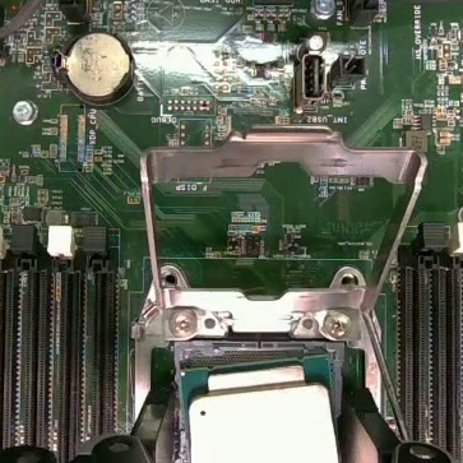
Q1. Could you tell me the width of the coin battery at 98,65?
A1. 22 millimetres

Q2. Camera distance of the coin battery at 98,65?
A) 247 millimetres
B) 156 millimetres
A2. B

